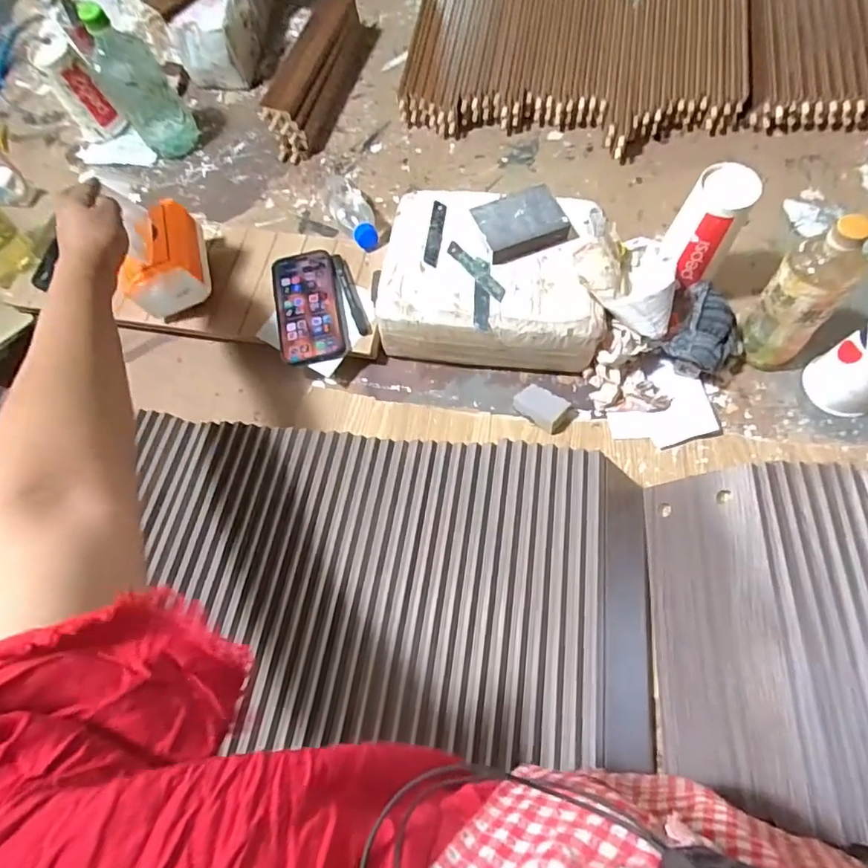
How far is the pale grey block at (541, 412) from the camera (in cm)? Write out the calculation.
Opposite edges: (516, 394), (563, 423)
Real size across the line of sight ≈ 6.6 cm
Size in pixels = √((563 − 516)² + (423 − 394)²) = 55 px
Focal length ≈ 540 px
Depth = focal length × real size / size in pixels = 540 × 6.6 / 55 = 64.8 cm
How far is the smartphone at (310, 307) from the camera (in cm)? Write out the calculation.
Opposite edges: (301, 253), (316, 362)
Real size across the line of sight ≈ 14.1 cm
Size in pixels = √((316 − 301)² + (362 − 253)²) = 110 px
Depth = focal length × real size / size in pixels = 540 × 14.1 / 110 = 69.2 cm
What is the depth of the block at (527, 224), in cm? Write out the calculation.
Opposite edges: (484, 237), (562, 209)
Real size across the line of sight ≈ 9.6 cm
Size in pixels = √((562 − 484)² + (237 − 209)²) = 83 px
Depth = focal length × real size / size in pixels = 540 × 9.6 / 83 = 62.5 cm
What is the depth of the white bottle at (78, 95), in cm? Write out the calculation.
Opposite edges: (42, 41), (112, 138)
Real size across the line of sight ≈ 18.4 cm
Size in pixels = √((112 − 42)² + (138 − 41)²) = 120 px
Depth = focal length × real size / size in pixels = 540 × 18.4 / 120 = 82.8 cm
